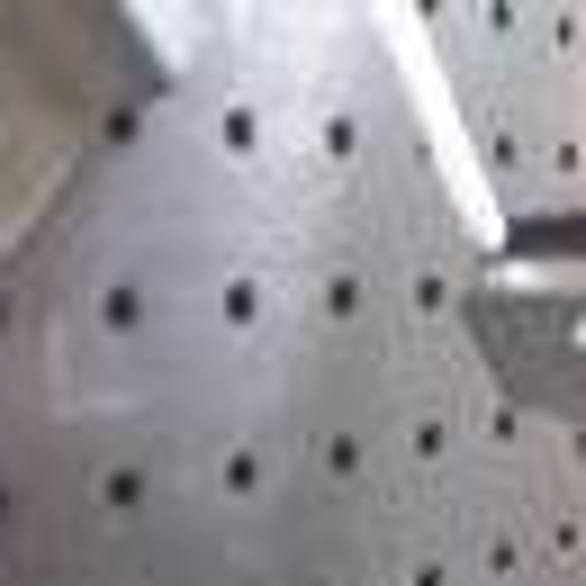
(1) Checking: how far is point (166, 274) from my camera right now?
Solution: 16.8 centimeters.
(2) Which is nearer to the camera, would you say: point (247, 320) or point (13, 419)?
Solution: Point (13, 419).
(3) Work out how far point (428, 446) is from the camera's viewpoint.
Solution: 21.2 centimeters.
